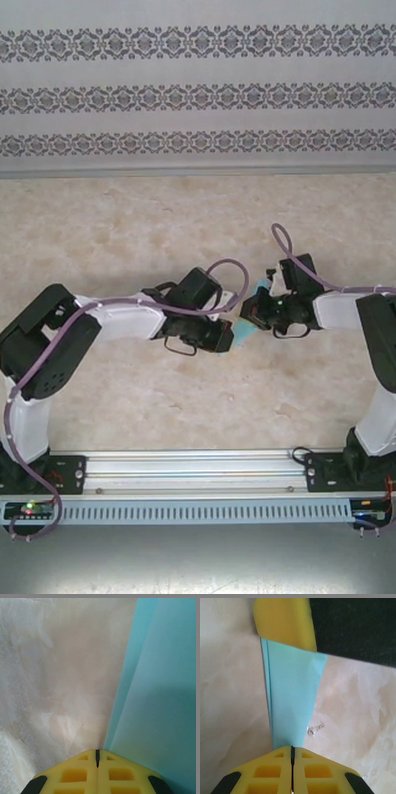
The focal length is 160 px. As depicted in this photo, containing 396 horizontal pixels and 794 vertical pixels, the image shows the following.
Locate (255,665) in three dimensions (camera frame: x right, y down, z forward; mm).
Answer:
(-22, -16, 83)

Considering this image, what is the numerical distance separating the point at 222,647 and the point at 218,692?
0.021 meters

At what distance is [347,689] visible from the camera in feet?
0.395

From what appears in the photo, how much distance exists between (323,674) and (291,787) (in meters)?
0.072

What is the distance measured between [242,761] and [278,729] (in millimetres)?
25

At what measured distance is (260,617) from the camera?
71 mm

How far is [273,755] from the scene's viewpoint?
0.260 ft

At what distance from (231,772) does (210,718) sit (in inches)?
1.04

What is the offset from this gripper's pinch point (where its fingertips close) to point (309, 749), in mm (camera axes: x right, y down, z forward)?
(10, 0, 11)

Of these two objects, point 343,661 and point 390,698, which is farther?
point 390,698

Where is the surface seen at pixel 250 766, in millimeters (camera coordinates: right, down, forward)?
(-20, 30, 68)

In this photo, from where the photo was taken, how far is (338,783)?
0.058 meters

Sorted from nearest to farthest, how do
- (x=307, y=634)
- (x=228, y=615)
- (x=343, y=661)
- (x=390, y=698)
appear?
(x=307, y=634), (x=228, y=615), (x=343, y=661), (x=390, y=698)

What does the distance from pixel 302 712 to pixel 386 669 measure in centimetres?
9.6

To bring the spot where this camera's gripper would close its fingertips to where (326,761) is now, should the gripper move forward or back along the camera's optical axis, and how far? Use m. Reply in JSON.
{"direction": "back", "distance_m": 0.020}

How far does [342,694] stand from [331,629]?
2.85 inches

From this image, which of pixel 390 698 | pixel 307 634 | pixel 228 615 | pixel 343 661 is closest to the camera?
pixel 307 634

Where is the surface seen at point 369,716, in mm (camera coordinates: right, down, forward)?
(60, 17, 137)

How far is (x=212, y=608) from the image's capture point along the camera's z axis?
7.1 cm

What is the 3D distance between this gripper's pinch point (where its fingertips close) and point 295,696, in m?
0.035

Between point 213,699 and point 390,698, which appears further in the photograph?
point 390,698

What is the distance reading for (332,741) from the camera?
0.115 meters

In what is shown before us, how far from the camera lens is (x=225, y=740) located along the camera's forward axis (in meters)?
0.077

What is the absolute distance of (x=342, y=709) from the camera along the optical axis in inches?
4.69

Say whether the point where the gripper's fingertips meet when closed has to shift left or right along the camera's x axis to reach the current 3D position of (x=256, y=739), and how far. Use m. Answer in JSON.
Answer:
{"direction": "left", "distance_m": 0.019}

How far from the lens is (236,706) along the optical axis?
79 millimetres

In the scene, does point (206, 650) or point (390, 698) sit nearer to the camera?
point (206, 650)
